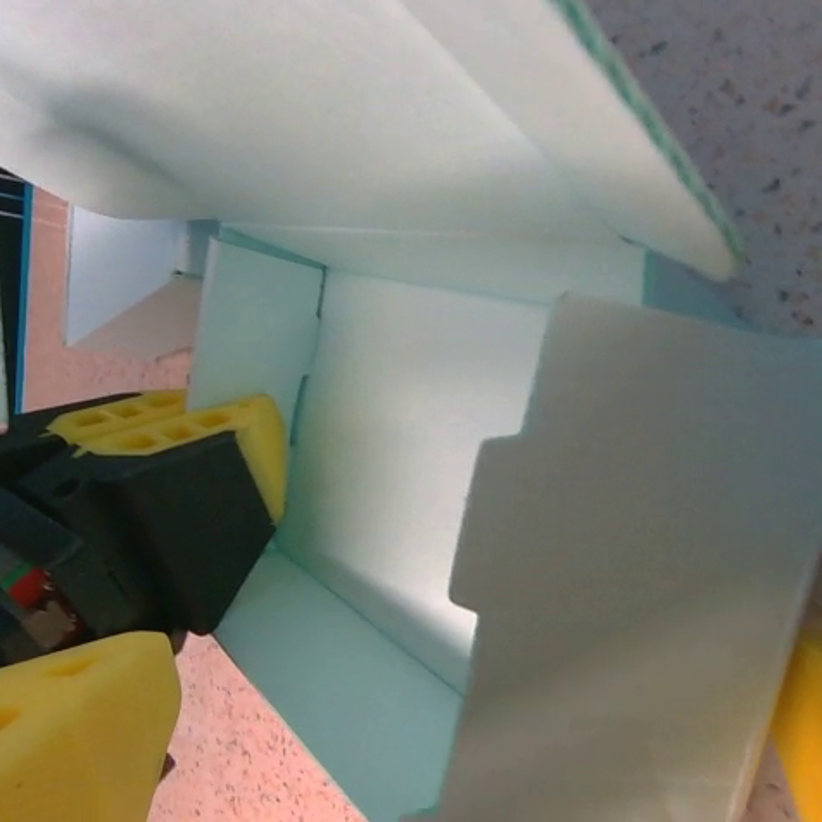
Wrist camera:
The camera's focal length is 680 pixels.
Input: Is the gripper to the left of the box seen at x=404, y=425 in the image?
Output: No.
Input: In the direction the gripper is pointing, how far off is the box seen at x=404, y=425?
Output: 0.098 metres.
